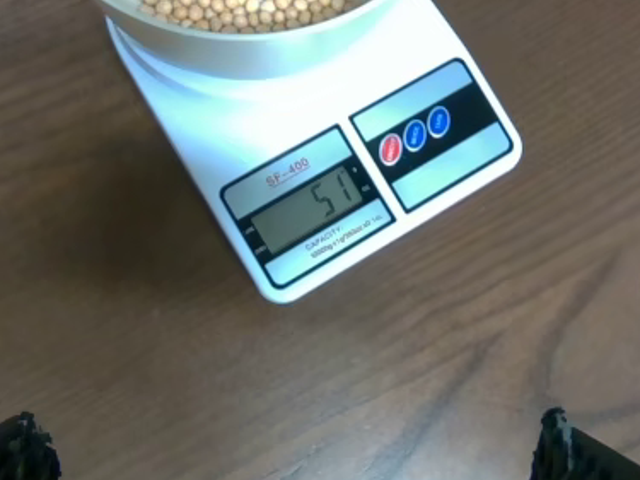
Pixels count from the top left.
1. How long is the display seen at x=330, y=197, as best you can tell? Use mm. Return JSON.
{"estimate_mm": 52}
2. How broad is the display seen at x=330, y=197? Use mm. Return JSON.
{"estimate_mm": 21}
